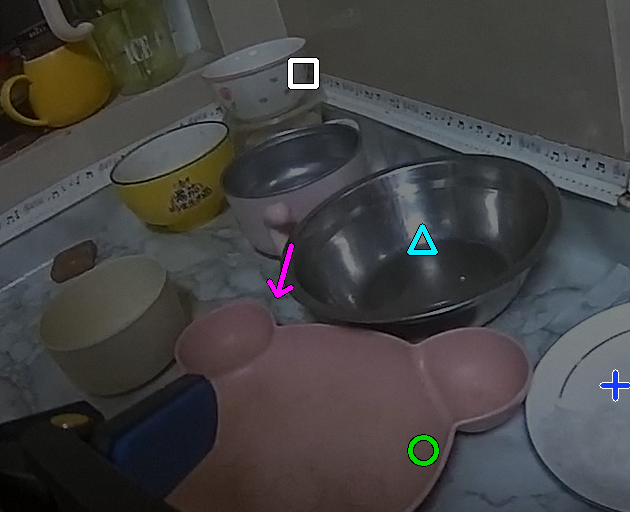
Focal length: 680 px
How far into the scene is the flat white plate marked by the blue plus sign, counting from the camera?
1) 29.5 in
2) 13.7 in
2
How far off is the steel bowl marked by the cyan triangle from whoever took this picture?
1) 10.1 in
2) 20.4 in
2
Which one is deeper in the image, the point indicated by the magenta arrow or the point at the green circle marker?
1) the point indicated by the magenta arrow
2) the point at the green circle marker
1
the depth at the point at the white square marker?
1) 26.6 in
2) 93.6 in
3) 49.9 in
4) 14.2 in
1
